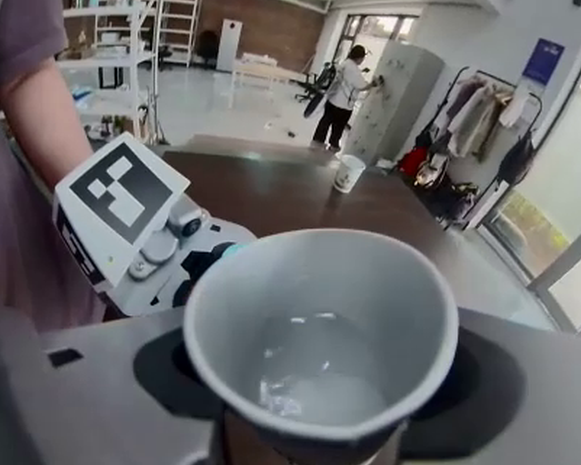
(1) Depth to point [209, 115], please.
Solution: I'd estimate 3.282 meters.
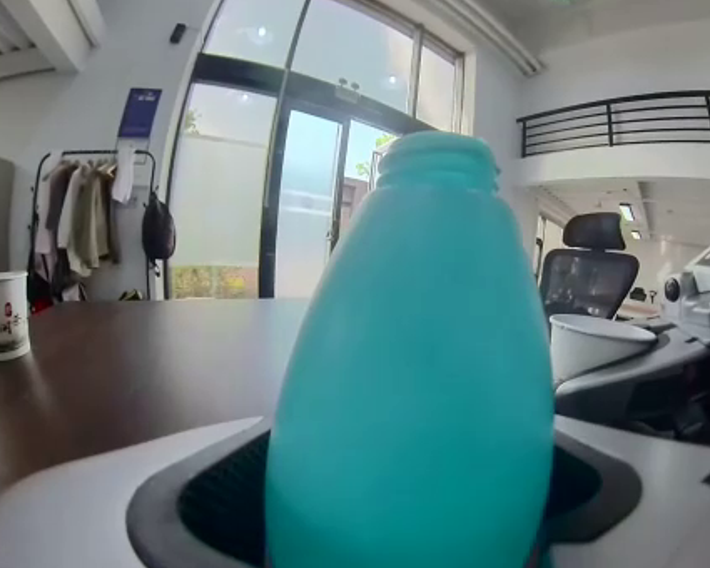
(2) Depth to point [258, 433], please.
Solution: I'd estimate 0.079 meters.
